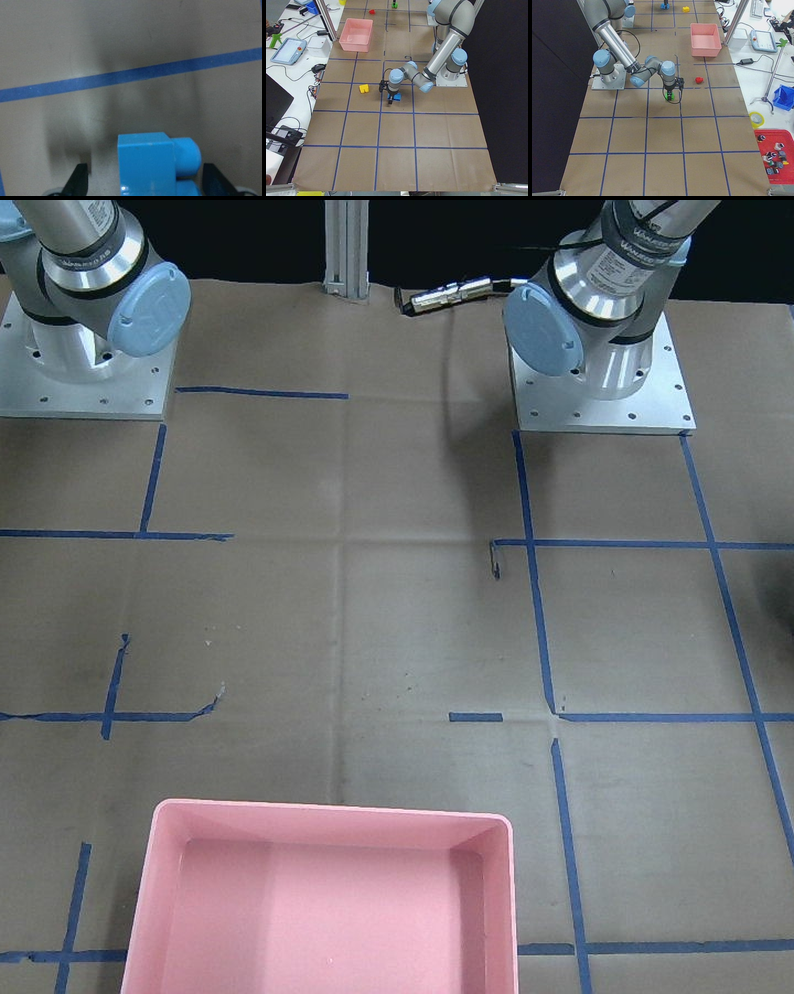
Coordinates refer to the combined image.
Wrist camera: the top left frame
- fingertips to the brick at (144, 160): 41 mm
